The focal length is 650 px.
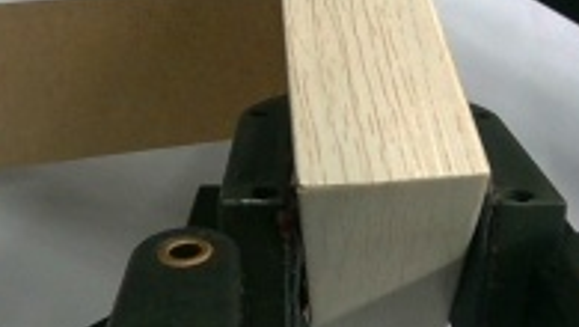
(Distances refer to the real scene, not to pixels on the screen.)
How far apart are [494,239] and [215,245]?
0.033 meters

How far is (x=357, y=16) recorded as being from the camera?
0.090 m

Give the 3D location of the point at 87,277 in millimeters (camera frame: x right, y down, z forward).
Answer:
(-75, 43, 245)

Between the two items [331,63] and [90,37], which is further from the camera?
[90,37]

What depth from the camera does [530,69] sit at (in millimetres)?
462

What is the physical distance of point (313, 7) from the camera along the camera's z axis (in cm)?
9.2

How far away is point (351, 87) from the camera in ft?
0.266

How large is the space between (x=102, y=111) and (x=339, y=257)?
15.9cm

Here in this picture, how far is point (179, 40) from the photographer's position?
212 millimetres

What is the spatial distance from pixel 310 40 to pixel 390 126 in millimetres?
19

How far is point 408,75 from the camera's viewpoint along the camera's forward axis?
0.268 feet

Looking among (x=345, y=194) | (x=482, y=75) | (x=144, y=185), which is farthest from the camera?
(x=482, y=75)

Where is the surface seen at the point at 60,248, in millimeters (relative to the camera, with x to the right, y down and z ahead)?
(-87, 32, 248)

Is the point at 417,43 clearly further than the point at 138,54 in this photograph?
No

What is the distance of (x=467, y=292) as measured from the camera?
0.278ft

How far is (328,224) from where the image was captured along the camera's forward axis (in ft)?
0.250

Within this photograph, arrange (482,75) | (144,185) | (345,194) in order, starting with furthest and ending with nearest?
(482,75) → (144,185) → (345,194)

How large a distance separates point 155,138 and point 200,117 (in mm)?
18

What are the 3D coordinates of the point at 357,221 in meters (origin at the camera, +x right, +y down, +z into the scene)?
(0.008, 0.007, 0.076)

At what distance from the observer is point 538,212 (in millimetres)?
76

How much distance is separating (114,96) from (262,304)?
0.150m

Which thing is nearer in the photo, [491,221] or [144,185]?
[491,221]
